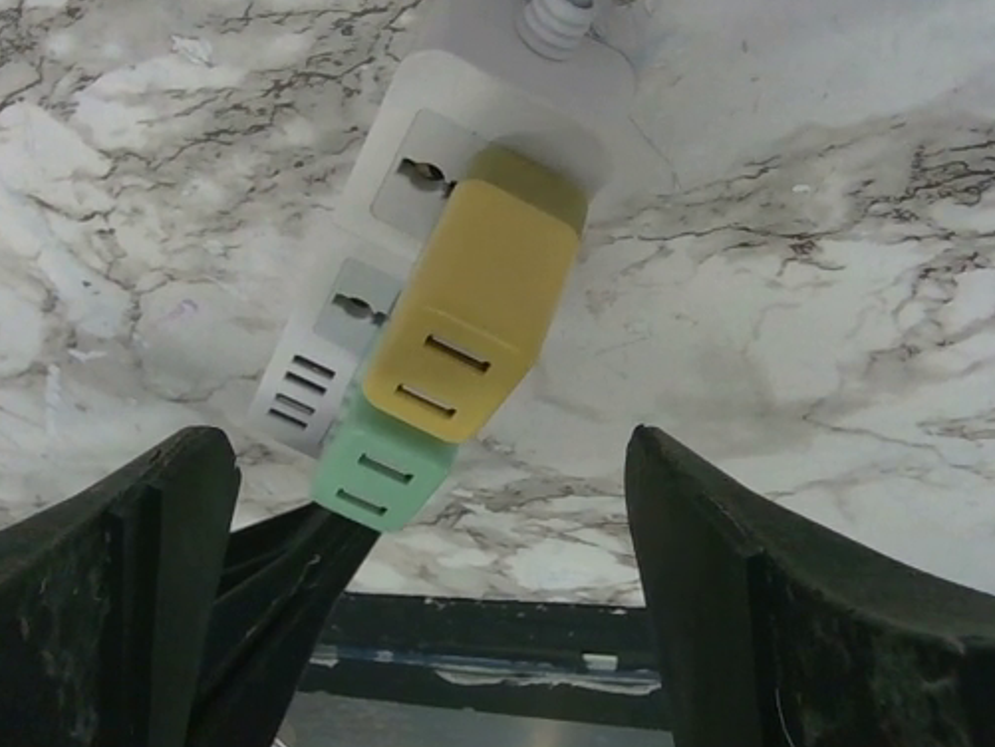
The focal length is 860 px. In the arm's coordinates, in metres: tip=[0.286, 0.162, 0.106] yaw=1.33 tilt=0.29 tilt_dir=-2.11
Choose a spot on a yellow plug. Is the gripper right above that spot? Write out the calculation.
Yellow plug: at (473, 312)
Where the gripper would land: (452, 375)
Gap right in the picture ≈ 0.004 m
Gap up in the picture ≈ 0.014 m
Picture right, in the arm's axes = (cos(yaw), sin(yaw)) = (cos(1.33), sin(1.33)) = (0.238, 0.971)
Picture up, in the arm's axes = (-sin(yaw), cos(yaw)) = (-0.971, 0.238)
Move = gap right × picture right + gap up × picture up = 0.004 × (0.238, 0.971) + 0.014 × (-0.971, 0.238) = (-0.013, 0.007) m
Target = tip + move = (0.286, 0.162) + (-0.013, 0.007) = (0.273, 0.169) m
Distance to move = √((-0.013)² + 0.007²) = 0.015 m
Lined up (within 0.02 m)? 0.015 < 0.02, so yes
